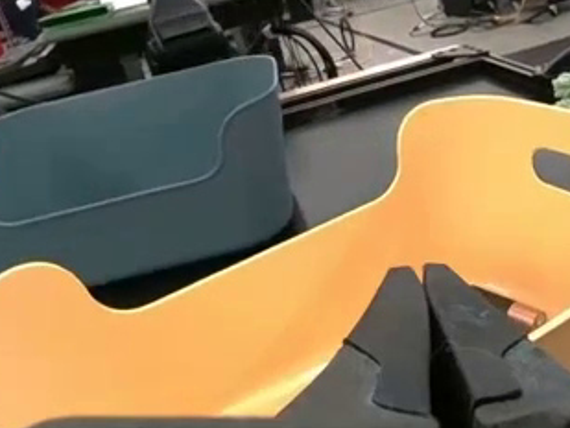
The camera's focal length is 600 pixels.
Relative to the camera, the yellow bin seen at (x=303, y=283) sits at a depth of 13 in.
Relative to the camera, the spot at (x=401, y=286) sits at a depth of 4 in.
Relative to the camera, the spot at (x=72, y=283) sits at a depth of 11 in.
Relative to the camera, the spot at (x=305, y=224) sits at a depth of 20 in.
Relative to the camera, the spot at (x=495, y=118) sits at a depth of 12 in.
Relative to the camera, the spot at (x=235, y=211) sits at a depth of 18 in.
